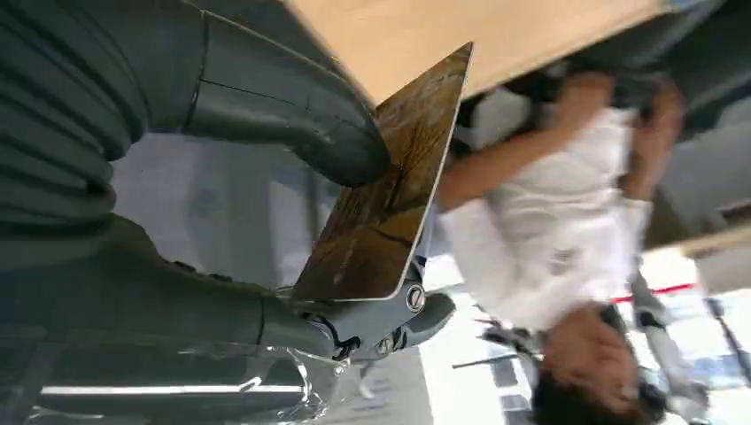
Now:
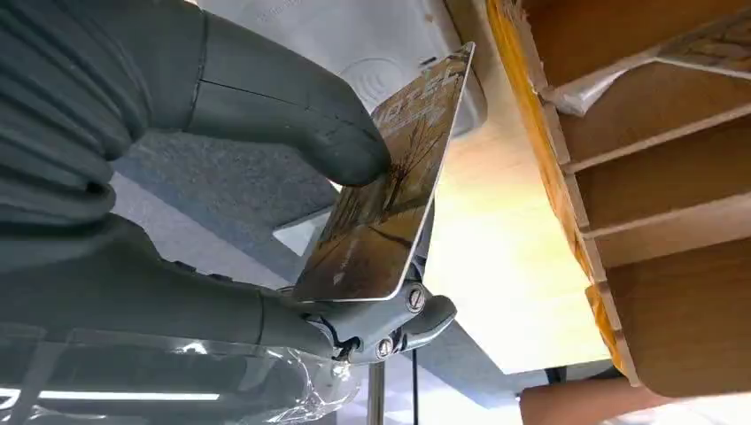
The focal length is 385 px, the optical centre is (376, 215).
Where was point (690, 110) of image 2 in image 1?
out of view
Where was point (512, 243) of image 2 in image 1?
out of view
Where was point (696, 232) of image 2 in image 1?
out of view
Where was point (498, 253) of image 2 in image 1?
out of view
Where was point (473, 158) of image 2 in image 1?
out of view
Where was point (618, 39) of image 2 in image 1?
out of view
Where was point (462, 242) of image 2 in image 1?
out of view
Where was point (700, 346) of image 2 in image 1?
out of view
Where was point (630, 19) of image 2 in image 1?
out of view
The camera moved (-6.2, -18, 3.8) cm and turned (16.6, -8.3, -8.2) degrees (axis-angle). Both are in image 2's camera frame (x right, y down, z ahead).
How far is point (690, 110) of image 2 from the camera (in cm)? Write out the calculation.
Same point in image 1: out of view, so can't triangulate
Depth by eye ≈ 11.4 cm
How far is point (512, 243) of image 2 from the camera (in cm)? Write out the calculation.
Same point in image 1: out of view, so can't triangulate
Depth by eye ≈ 31.4 cm
